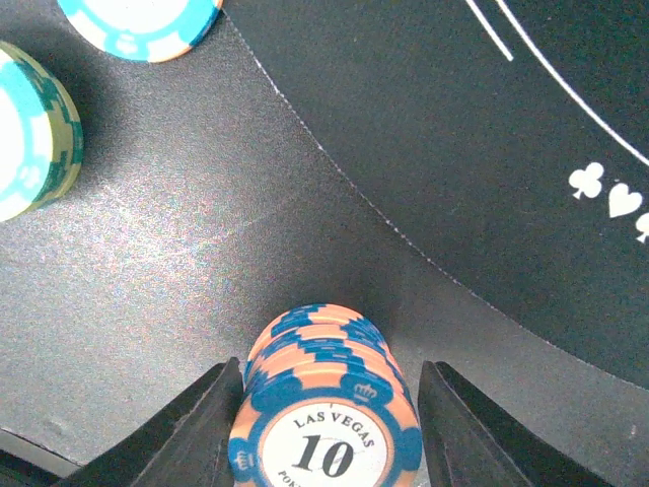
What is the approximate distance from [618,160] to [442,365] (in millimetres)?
67

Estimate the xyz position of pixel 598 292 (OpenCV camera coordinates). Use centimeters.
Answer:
(7.5, 1.3, 10.6)

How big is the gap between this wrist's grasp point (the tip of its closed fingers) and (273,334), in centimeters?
1.9

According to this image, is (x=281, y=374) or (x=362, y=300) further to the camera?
(x=362, y=300)

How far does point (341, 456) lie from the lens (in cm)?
7.9

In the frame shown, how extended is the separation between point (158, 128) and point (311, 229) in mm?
45

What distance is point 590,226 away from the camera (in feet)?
0.331

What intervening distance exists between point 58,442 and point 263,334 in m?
0.077

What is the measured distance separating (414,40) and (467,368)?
88 millimetres

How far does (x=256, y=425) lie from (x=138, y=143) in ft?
0.235

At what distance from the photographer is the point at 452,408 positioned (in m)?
0.072

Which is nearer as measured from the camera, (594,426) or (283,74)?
(283,74)

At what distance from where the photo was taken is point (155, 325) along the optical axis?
111mm

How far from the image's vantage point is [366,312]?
11.0 cm

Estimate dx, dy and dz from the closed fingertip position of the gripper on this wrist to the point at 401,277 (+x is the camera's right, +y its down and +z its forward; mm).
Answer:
(19, -25, 11)

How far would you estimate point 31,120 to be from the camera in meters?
0.080

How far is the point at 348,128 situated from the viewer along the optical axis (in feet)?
0.311

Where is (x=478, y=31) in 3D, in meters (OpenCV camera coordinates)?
(0.036, -0.048, 0.089)

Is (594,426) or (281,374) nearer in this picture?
(281,374)

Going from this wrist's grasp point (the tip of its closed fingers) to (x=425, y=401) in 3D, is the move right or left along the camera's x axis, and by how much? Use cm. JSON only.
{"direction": "right", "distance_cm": 2.1}

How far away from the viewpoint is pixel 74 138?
0.091 metres

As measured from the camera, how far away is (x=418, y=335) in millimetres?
111

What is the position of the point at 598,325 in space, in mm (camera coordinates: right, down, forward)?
(77, 22, 108)

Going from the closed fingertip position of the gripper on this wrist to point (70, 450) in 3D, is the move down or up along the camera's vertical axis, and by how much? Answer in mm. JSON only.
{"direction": "down", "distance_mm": 31}
